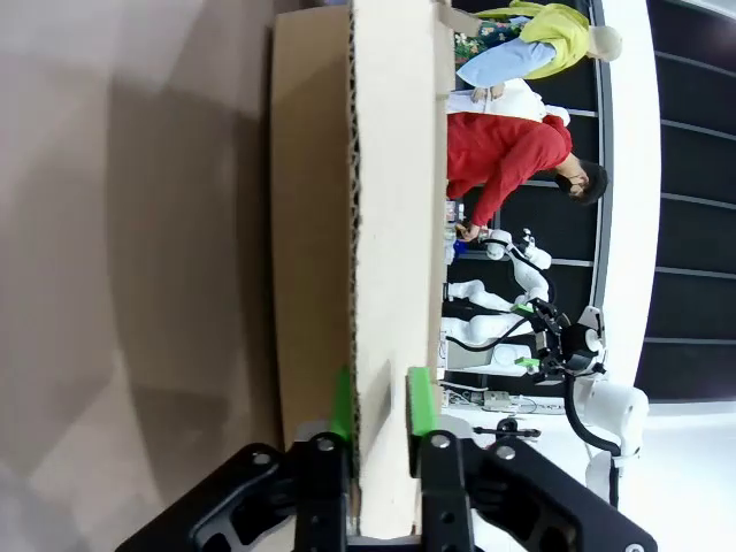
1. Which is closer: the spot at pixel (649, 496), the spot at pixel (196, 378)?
the spot at pixel (196, 378)
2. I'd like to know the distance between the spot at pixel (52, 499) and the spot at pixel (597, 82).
4975 mm
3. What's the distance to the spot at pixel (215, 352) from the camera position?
200 mm
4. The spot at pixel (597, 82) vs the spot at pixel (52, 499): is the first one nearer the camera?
no
